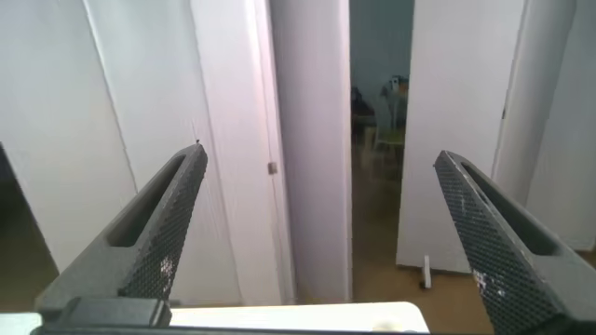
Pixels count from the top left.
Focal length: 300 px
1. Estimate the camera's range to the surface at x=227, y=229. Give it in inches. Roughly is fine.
58 in.
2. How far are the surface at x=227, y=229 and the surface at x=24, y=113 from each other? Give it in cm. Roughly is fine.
93 cm.
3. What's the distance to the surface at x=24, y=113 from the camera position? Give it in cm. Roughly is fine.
114 cm.
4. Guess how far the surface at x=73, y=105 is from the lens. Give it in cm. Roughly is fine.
119 cm.
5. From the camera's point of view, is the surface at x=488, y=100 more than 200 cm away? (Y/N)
N.
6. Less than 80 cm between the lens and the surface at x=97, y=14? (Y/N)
N.
